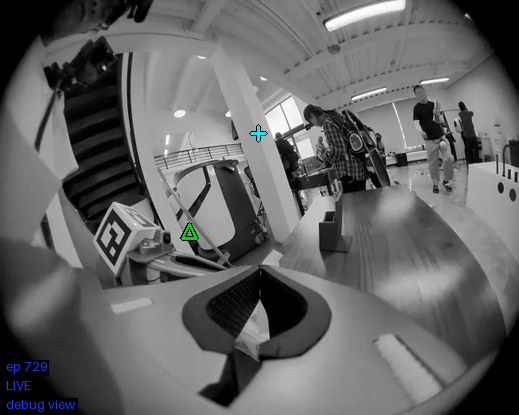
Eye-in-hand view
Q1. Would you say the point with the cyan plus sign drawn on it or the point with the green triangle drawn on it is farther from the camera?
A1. point with the green triangle drawn on it

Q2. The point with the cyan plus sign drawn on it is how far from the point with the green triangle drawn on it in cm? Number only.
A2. 150.8

